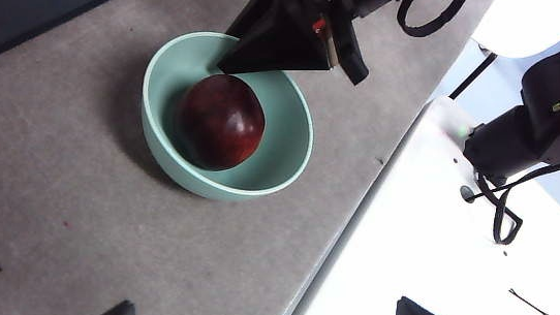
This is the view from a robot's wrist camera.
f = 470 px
For a straight-on approach to the teal bowl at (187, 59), shift the end effector 5.6cm to the left and 4.8cm up.
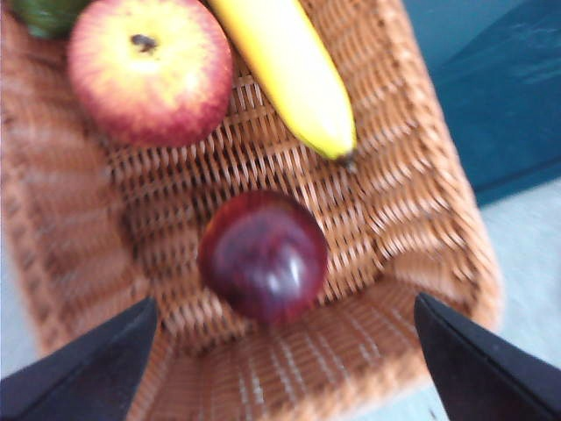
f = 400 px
For a straight-on approach to the yellow banana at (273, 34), shift the end effector 0.8cm to the left and 8.3cm up.
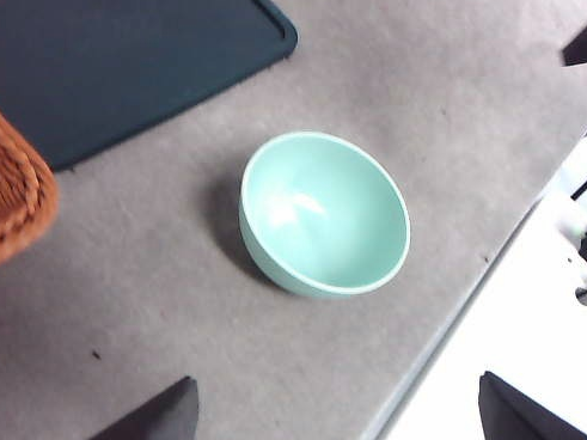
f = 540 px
For a straight-on approach to the brown wicker basket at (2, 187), shift the end effector 17.3cm to the left and 0.8cm up.
